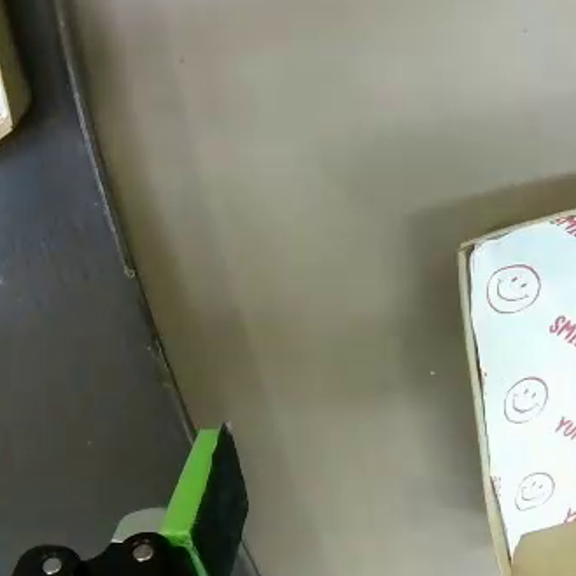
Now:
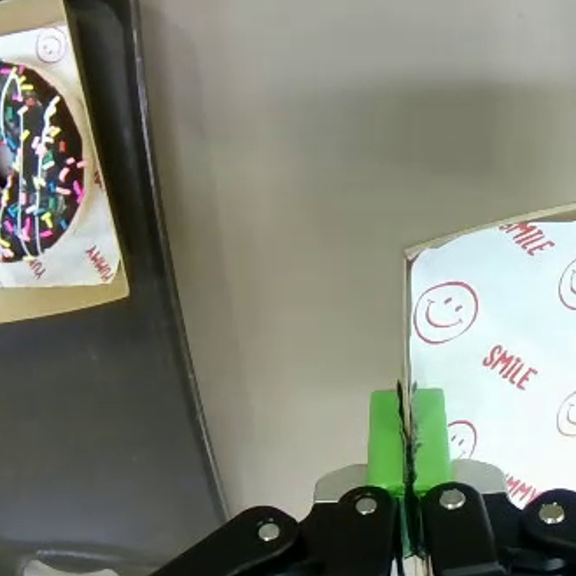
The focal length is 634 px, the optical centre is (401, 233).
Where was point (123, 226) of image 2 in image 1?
[23, 56]
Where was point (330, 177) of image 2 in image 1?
out of view
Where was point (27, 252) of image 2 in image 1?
out of view
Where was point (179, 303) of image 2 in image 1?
[114, 171]
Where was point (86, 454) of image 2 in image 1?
[16, 445]
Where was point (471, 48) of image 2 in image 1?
out of view
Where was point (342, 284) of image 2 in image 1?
[372, 96]
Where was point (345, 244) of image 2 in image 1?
[371, 26]
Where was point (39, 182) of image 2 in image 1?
out of view
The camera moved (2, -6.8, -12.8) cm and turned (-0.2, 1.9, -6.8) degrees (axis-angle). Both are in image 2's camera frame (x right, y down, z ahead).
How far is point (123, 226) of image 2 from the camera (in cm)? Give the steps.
In image 1: (23, 56)
Lens distortion: too large to triangulate
Estimated depth ≈ 29.6 cm
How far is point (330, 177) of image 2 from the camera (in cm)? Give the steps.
In image 1: out of view, so can't triangulate
Estimated depth ≈ 29.9 cm
